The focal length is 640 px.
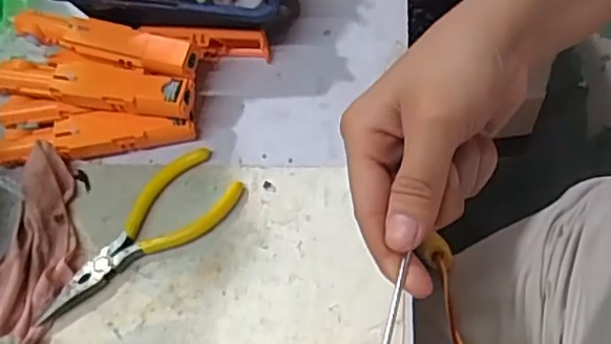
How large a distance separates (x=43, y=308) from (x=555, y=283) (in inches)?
12.43

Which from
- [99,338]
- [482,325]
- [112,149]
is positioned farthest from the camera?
[482,325]

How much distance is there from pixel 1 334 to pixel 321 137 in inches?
7.91

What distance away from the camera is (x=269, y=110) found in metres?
0.400

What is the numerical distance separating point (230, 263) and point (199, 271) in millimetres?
17

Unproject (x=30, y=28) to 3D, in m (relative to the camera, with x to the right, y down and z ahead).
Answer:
(-0.169, -0.088, 0.404)

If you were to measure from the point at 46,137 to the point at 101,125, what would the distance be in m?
0.033

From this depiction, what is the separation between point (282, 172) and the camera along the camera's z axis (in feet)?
1.244

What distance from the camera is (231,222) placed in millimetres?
368

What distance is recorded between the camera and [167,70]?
0.385 metres

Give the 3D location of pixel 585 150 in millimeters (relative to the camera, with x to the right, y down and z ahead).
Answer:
(475, -37, 1072)

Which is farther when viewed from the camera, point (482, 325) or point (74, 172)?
point (482, 325)

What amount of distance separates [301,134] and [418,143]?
0.146 m

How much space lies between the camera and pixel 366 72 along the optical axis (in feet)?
1.324

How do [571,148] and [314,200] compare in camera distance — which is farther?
[571,148]

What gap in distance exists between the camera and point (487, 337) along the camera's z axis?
44.7 cm

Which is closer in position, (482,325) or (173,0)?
(173,0)

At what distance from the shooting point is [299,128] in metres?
0.392

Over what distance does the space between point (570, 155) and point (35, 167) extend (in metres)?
0.917

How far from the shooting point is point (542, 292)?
430 mm

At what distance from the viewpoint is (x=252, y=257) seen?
14.08 inches

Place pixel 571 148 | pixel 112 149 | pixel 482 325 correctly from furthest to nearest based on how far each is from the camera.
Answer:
pixel 571 148, pixel 482 325, pixel 112 149

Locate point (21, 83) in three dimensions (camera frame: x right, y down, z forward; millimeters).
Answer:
(-168, -52, 388)
